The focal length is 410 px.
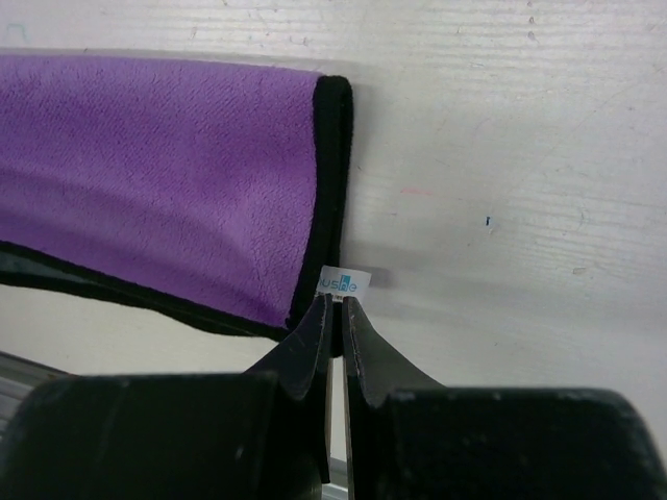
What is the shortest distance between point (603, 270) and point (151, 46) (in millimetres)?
230

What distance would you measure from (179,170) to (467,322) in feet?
0.518

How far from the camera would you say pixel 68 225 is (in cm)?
24.3

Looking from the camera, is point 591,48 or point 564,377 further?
point 564,377

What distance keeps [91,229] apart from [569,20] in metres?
0.256

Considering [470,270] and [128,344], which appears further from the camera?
[128,344]

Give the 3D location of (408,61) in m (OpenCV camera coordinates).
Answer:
(0.027, -0.079, 0.166)

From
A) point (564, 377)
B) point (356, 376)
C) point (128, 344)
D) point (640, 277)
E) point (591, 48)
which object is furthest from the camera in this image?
point (128, 344)

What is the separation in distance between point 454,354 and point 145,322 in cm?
19.1

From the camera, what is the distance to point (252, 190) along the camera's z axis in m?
0.193

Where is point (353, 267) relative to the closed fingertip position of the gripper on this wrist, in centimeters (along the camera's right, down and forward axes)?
(0.7, -1.3, 5.4)

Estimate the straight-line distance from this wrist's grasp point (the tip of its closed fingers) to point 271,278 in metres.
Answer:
0.065

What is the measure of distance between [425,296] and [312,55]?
0.395 feet

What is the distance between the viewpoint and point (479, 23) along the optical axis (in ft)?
0.505

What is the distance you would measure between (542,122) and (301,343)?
0.426 ft

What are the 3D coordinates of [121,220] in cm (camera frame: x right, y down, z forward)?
(-12.3, -2.0, 22.7)

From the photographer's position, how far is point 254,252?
203 millimetres

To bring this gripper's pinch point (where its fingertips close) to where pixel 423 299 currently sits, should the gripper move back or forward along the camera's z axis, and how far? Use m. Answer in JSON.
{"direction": "forward", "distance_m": 0.049}

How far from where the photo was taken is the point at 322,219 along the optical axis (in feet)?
0.611

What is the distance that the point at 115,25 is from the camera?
0.198 meters

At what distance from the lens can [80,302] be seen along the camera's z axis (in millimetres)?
272

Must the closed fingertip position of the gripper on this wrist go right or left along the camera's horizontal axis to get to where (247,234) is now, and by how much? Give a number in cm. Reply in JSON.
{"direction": "left", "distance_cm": 4.5}

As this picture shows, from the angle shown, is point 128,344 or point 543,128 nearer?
point 543,128

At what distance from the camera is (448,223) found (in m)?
0.183

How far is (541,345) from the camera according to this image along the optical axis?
0.189 meters

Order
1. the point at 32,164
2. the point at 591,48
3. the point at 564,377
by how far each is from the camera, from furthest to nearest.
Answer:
the point at 32,164, the point at 564,377, the point at 591,48

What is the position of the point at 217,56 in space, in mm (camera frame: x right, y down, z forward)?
(-58, -93, 188)
